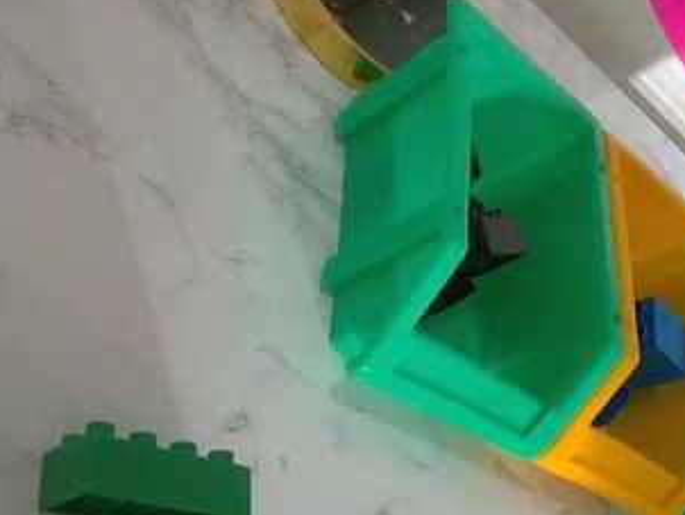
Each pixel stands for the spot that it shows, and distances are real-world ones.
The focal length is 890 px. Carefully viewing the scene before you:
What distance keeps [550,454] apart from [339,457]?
111 millimetres

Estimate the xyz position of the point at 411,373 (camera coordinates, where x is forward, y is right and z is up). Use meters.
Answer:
(0.374, 0.028, -0.049)

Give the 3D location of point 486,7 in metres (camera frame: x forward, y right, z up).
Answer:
(0.635, 0.096, 0.168)

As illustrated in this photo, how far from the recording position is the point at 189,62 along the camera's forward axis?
1.314ft

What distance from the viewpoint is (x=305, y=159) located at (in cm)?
43.4

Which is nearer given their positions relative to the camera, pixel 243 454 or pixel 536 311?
pixel 243 454

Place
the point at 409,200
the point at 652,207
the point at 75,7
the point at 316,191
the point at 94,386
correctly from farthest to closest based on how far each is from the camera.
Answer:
the point at 652,207 > the point at 316,191 > the point at 409,200 > the point at 75,7 > the point at 94,386

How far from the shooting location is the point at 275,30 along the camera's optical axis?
45.4 centimetres

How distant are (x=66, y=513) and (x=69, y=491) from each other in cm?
2.2

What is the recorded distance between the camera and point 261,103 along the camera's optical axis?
0.425 m

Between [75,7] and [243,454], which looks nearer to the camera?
[243,454]

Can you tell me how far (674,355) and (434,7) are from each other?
23.6 centimetres

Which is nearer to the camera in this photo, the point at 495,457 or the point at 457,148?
the point at 457,148

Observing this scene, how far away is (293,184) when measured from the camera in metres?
0.419

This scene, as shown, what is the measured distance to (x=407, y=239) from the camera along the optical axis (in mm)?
373

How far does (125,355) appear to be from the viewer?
316 millimetres

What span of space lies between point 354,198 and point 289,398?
113 mm

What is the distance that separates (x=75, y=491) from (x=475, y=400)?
0.196 meters

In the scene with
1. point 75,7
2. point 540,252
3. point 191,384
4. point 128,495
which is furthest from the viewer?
point 540,252

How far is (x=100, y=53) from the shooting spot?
364mm

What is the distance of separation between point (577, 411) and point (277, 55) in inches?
8.77

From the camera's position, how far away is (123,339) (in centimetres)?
31.8

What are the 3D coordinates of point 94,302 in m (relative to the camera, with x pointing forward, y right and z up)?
(0.315, -0.090, -0.016)
